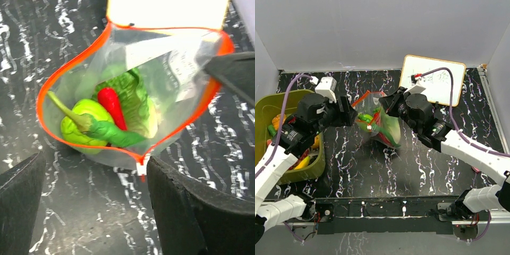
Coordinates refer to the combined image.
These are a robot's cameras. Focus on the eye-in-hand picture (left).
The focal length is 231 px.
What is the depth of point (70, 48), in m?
0.470
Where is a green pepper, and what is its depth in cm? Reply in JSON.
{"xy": [87, 125], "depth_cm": 24.9}
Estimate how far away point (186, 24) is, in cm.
52.7
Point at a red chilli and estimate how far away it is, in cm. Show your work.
Position in the image: (111, 106)
Edge pixels: (101, 89), (124, 119)
Span in the image = √((124 − 101)² + (119 − 89)²) = 38 px
Real span ≈ 5.4 cm
Distance from the camera = focal length × real span / span in the image = 231 × 5.4 / 38 = 32.8 cm
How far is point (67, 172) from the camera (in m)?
0.409
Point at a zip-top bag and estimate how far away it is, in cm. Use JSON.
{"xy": [174, 63], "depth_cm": 20.6}
